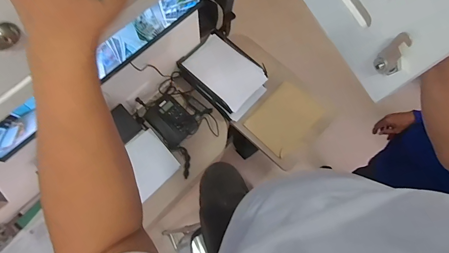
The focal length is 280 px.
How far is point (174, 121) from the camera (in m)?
1.178
